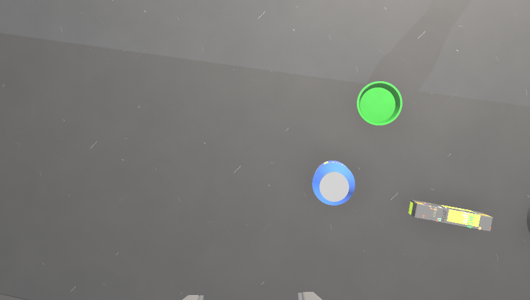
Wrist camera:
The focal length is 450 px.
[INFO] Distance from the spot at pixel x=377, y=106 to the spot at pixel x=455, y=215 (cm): 16
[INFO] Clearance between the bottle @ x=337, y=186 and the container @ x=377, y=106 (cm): 6
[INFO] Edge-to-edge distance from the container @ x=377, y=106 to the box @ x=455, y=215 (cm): 10
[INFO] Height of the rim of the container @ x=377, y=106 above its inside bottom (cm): 2
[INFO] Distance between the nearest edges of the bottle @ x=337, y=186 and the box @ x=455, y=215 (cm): 8
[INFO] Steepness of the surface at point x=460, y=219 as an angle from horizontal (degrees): 0
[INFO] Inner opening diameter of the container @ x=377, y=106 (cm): 5
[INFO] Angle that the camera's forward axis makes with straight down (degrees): 8
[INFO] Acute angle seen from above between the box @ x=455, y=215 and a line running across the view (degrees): 10
